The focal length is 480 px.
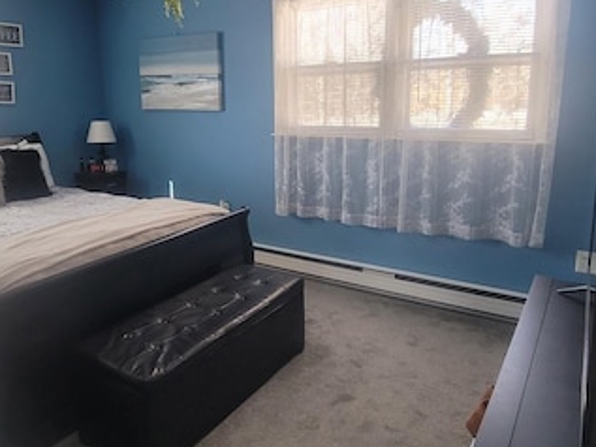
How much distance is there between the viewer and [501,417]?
1272mm

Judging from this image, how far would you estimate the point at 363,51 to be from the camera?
126 inches

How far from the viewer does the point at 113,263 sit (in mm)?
2087

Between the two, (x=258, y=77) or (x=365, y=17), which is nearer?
(x=365, y=17)

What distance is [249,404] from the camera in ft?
7.44

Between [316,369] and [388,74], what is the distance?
6.17 feet

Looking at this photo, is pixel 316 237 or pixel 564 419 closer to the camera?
pixel 564 419

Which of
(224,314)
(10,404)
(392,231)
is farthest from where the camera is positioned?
(392,231)

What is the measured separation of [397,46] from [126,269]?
2159mm

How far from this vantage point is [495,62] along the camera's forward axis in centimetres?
283

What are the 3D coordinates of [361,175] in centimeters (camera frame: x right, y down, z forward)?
(43, -36, 345)

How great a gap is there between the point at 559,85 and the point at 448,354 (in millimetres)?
1579

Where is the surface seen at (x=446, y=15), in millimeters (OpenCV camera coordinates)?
(878, -1262, 2901)

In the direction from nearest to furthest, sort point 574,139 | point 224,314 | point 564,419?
point 564,419 < point 224,314 < point 574,139

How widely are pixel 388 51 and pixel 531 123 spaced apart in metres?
0.96

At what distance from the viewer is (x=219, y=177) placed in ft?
13.7

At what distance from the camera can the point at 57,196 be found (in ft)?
11.3

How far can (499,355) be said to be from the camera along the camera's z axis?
108 inches

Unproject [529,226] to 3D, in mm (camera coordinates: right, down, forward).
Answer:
(1331, -3, 2958)

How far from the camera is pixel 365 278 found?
3.59 meters

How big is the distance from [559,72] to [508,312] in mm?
1443

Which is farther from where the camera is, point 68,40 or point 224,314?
point 68,40

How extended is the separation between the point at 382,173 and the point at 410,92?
557mm
